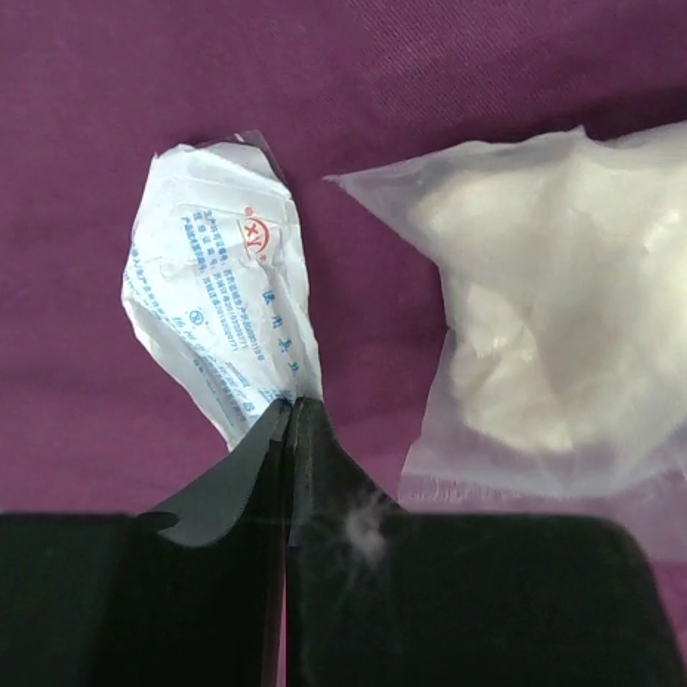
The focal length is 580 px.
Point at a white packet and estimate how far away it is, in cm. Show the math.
Location: (216, 290)
Edge pixels: (124, 308), (307, 282)
Size in the image = sqrt((307 - 124)**2 + (308 - 282)**2) = 185 px
Physical size ~ 4.6 cm
Depth = focal length * physical size / size in the image = 580 * 4.6 / 185 = 14.4 cm
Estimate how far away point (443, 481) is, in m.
0.151
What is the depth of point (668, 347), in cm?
9.9
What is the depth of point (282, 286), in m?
0.138
